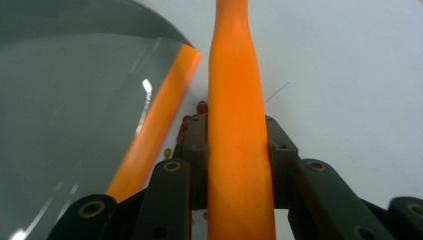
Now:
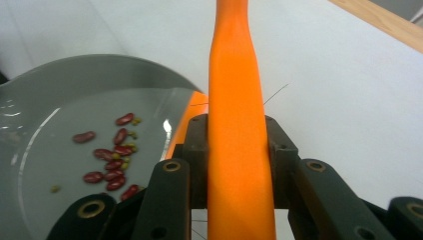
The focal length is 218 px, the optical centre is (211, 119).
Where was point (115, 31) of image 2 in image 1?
out of view
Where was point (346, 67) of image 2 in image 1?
[365, 33]
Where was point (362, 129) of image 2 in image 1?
[375, 107]
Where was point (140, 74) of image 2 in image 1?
[114, 15]
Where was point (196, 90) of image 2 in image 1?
[185, 43]
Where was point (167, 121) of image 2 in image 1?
[147, 79]
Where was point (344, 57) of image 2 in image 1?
[364, 21]
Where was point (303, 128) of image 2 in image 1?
[310, 101]
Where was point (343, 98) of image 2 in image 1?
[358, 70]
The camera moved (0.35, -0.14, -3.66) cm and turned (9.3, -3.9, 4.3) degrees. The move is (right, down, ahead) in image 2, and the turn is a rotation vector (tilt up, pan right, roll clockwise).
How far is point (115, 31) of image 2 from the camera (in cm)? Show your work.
In image 1: out of view, so can't triangulate
Estimated depth ≈ 26.7 cm
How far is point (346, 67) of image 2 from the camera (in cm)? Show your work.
In image 1: (365, 33)
Lens distortion: small
Without the rotation = (365, 33) rotated by (-9.3, 3.9, -4.3) degrees = (373, 57)
Disparity in x = 373 − 346 = 27 px
Pixels from centre = 373 − 211 = 162 px
Depth = (focal length × move right − pixels from centre × move ahead) ÷ disparity = (218 × 0.35 − 162 × (-3.66)) ÷ 27 = (76.3 − (-592.92)) ÷ 27 = 669.22 ÷ 27 = 24.8 cm
